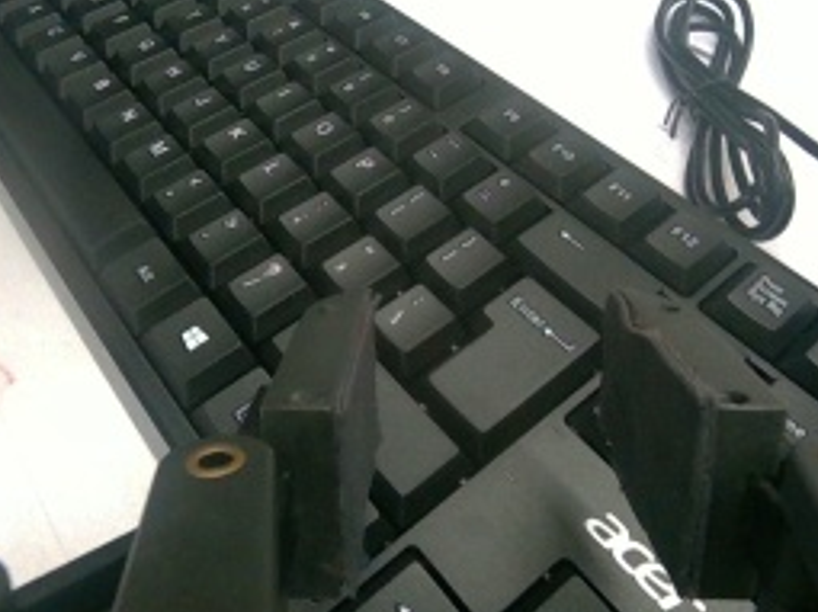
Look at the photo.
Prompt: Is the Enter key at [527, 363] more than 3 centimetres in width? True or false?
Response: false

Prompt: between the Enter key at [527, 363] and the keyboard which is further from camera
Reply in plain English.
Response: The more distant is the keyboard.

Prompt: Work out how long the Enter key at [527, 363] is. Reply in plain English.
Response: around 3.5 centimetres

